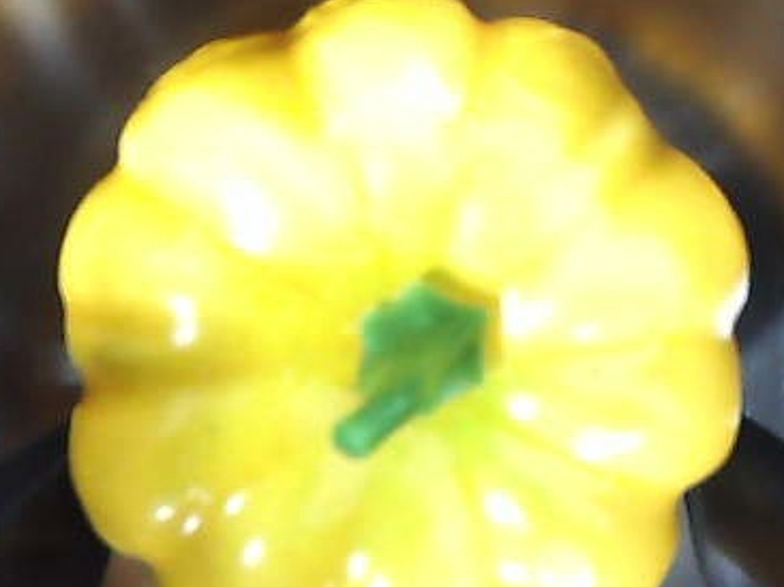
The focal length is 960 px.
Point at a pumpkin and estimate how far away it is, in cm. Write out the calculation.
Location: (403, 335)
Endpoints: (69, 347), (735, 347)
Size in pixels = 735 - 69 = 666 px
Actual size: about 6.4 cm
Distance from the camera = focal length * actual size / size in pixels = 960 * 6.4 / 666 = 9.2 cm
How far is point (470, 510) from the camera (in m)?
0.09
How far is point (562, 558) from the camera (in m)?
0.09
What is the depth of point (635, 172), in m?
0.09
